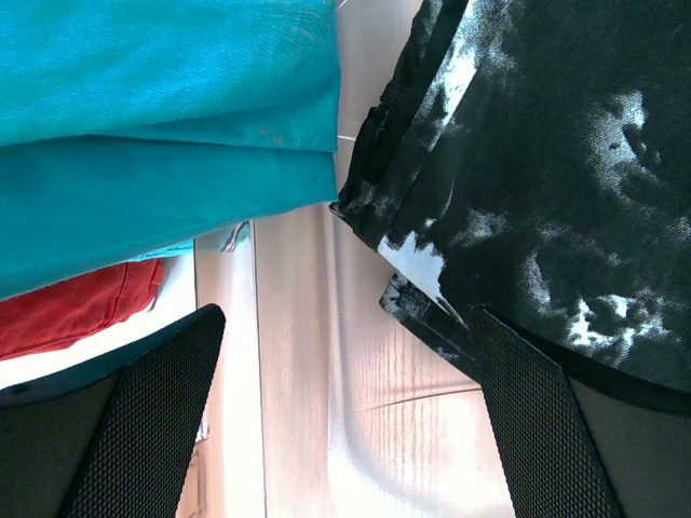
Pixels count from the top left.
distance from camera to pixel (312, 367): 10.9 inches.
pixel (520, 248) / pixel (69, 138) distance: 6.7 inches.
camera depth of pixel (520, 248): 7.4 inches.
lens-to-pixel (173, 312) distance: 12.1 inches.
range delta pixel (388, 231) minus pixel (529, 52): 1.9 inches.
distance from pixel (388, 231) to pixel (173, 312): 7.1 inches.
pixel (69, 138) depth value: 3.3 inches.
measured depth of pixel (492, 304): 7.8 inches.
